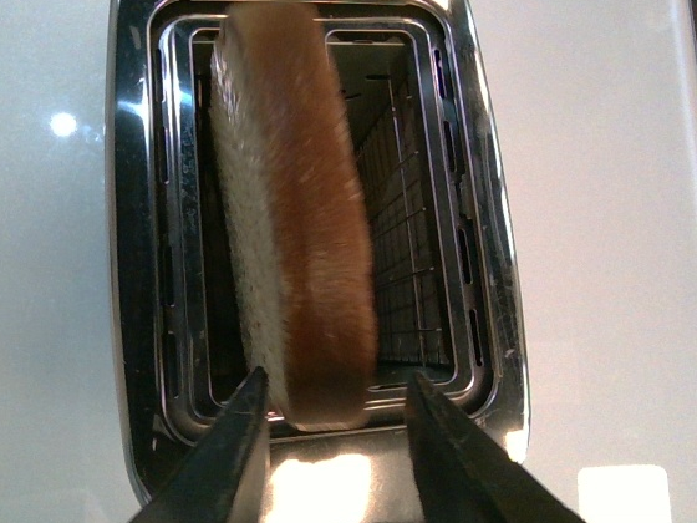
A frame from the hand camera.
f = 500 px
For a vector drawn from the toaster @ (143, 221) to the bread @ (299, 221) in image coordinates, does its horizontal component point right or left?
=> Right
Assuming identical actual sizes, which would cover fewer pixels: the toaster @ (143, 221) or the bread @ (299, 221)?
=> The toaster
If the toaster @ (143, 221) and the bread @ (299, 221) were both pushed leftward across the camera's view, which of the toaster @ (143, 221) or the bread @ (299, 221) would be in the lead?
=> The toaster
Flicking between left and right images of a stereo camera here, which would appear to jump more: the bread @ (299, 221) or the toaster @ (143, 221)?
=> The bread
